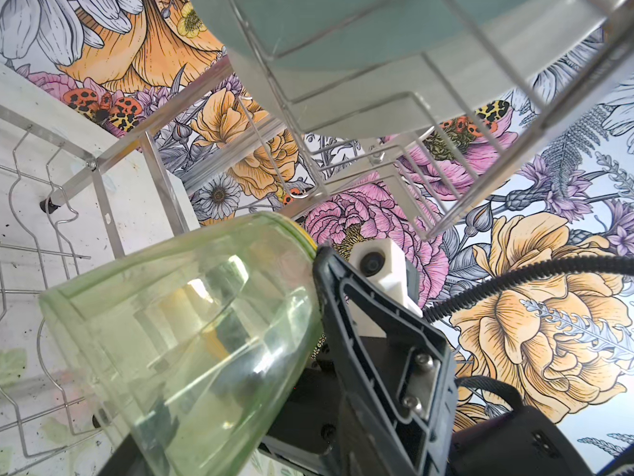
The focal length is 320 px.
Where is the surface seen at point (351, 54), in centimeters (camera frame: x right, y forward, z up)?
(1.0, 10.3, 5.4)

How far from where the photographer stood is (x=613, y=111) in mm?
744

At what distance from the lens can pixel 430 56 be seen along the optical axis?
10.6 centimetres

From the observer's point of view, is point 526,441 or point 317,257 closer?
point 317,257

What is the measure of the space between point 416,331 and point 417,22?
0.376 feet

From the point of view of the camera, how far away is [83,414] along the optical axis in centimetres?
25.9

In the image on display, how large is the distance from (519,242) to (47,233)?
80.5 centimetres

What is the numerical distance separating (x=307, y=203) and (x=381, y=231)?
0.52m

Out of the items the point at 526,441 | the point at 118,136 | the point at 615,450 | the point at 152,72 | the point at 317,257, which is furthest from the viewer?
the point at 615,450

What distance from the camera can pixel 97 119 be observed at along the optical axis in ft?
1.79

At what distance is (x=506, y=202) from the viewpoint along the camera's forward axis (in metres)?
0.74

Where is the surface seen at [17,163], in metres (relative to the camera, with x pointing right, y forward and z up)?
(-0.344, 0.311, 0.080)

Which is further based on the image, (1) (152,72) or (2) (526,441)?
(1) (152,72)

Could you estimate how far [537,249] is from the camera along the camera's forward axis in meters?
0.72

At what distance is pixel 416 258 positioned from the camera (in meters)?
0.75

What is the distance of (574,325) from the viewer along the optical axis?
2.277 ft

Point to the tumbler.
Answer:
[188, 352]
